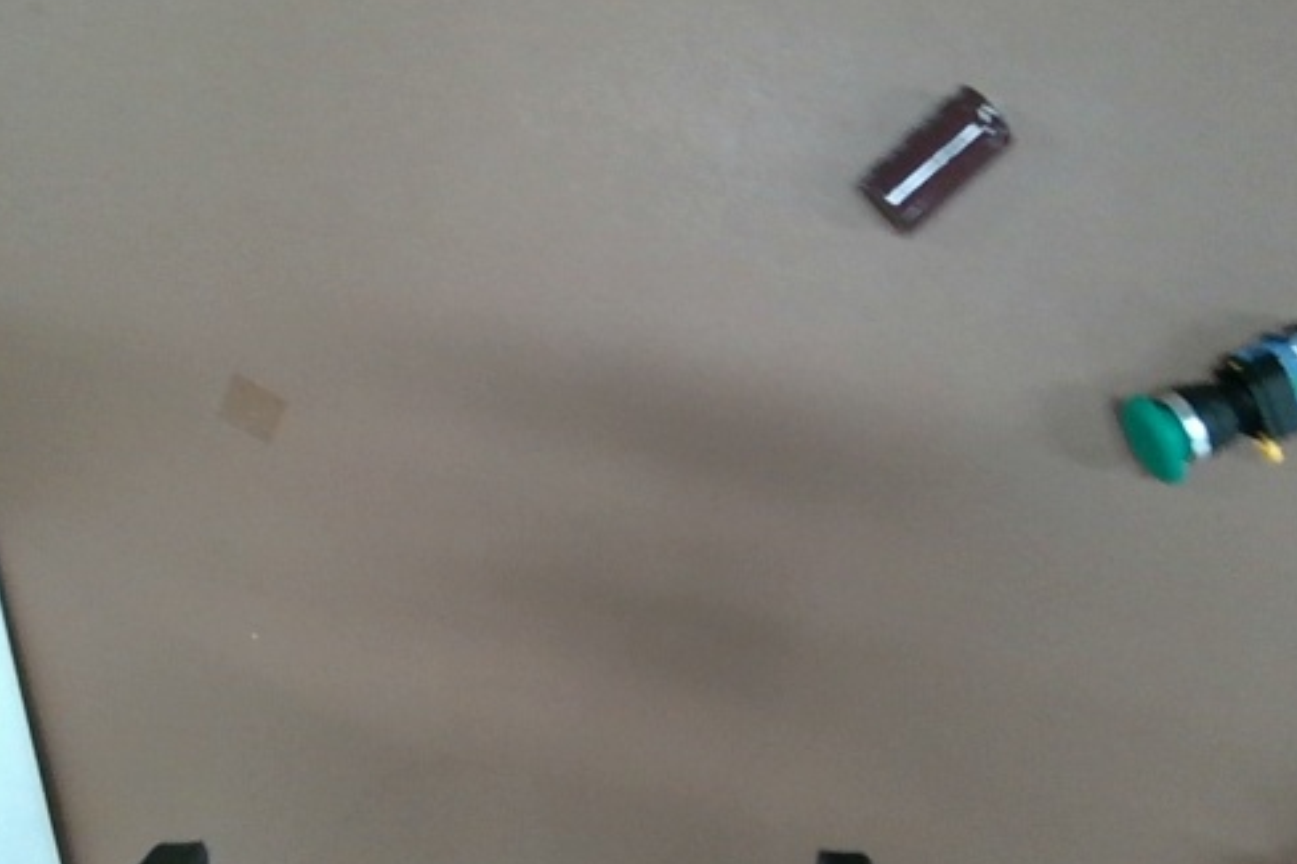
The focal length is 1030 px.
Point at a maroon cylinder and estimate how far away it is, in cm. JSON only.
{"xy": [958, 142], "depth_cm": 38.4}
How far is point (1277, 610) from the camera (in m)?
0.428
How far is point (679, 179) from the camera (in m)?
0.429
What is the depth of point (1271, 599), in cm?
42.7
